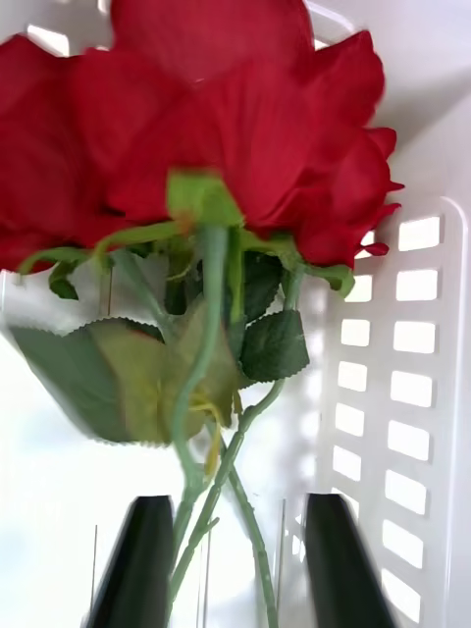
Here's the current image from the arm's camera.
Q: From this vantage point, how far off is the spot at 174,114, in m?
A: The distance between the lens and the spot at 174,114 is 0.098m.
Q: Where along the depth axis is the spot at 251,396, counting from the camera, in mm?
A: The spot at 251,396 lies at roughly 227mm from the camera.
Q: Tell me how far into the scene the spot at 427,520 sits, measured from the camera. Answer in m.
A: The camera is separated from the spot at 427,520 by 0.173m.
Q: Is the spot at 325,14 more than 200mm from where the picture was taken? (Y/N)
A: N
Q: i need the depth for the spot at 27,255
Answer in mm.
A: The spot at 27,255 appears at a camera distance of 132mm.
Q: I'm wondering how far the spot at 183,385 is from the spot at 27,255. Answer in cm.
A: Going straight from the spot at 27,255 to the spot at 183,385 covers 7.0cm.
